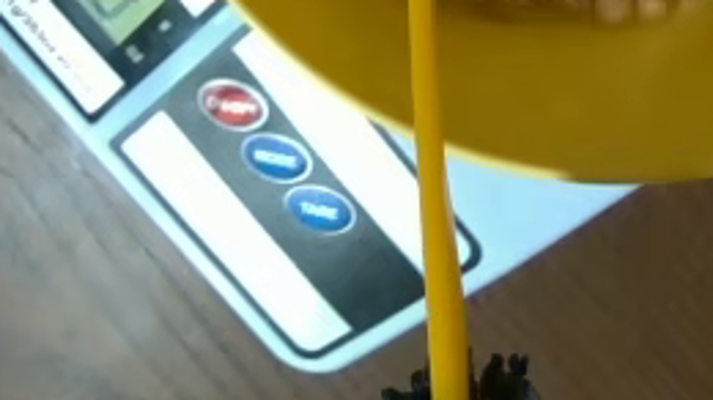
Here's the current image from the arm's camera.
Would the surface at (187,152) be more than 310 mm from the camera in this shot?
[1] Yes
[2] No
2
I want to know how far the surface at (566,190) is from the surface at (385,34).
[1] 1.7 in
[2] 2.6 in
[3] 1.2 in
2
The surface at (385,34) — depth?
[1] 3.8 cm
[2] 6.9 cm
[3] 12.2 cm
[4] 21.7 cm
3
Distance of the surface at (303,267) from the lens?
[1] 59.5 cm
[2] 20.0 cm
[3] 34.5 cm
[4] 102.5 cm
2
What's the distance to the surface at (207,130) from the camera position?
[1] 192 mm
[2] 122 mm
1
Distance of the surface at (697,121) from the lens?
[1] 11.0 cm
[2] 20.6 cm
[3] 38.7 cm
1
